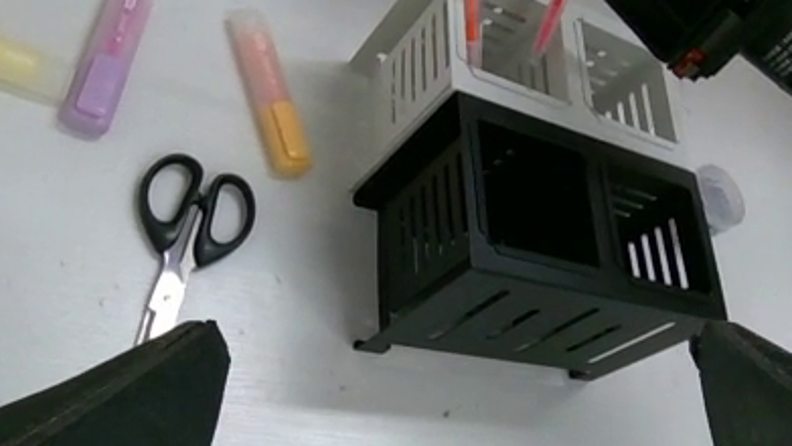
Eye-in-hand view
1. If the gripper and the orange highlighter at (250, 31) were listed in the camera's left-to-right order, would the orange highlighter at (250, 31) come first?
yes
2. Stitching this image onto the left end of a panorama, would the orange highlighter at (250, 31) sit nearer the stitch line than the far edge?
no
3. In the camera image, if the gripper moves a little to the right, is it moving away from or toward the black-handled scissors at (183, 238)?
away from
